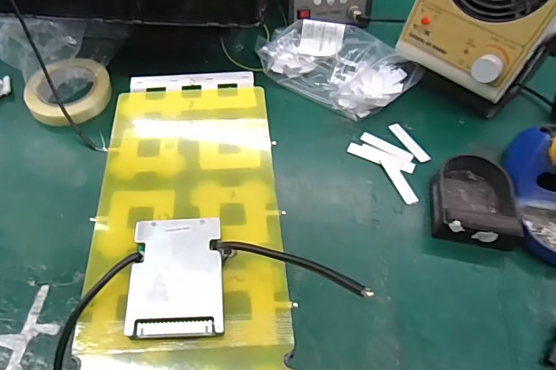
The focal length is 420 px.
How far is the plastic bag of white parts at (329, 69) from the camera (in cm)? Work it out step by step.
Endpoints: (258, 38), (390, 103)
True size ≈ 21.0 cm
Size in the image = √((390 − 258)² + (103 − 38)²) = 147 px
Depth = focal length × true size ÷ size in the image = 420 × 21.0 ÷ 147 = 60.0 cm
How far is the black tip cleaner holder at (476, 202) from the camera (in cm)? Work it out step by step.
Endpoints: (476, 156), (476, 245)
True size ≈ 9.7 cm
Size in the image = 245 − 156 = 89 px
Depth = focal length × true size ÷ size in the image = 420 × 9.7 ÷ 89 = 45.8 cm
